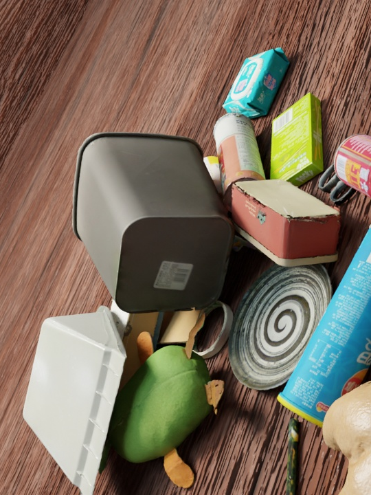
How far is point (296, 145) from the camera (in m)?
0.939
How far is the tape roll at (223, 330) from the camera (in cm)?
90.6
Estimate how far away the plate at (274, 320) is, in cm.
78.8
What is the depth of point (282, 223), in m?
0.774
